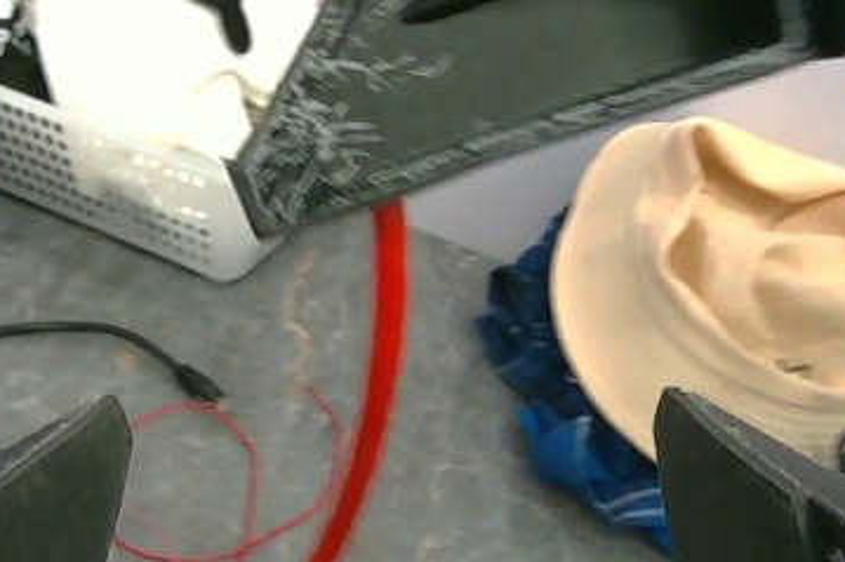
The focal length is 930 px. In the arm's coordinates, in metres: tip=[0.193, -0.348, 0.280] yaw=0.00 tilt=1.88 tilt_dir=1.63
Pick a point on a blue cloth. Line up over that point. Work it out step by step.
Blue cloth: pixel (580, 452)
Spot straight below the gripper: below the image
Error right in the image ≈ 0.134 m
Error up in the image ≈ 0.263 m
Image right, in the arm's axes = (cos(yaw), sin(yaw)) = (cos(0.00), sin(0.00)) = (1.000, 0.000)
Image up, in the arm's axes = (-sin(yaw), cos(yaw)) = (0.000, 1.000)
Move = error right × image right + error up × image up = 0.134 × (1.000, 0.000) + 0.263 × (0.000, 1.000) = (0.134, 0.263) m
Goal = tip + move = (0.193, -0.348) + (0.134, 0.263) = (0.327, -0.085) m
Length of the move = √(0.134² + 0.263²) = 0.295 m
Lined up before the move (within 0.02 m)? 0.295 ≥ 0.02, so no
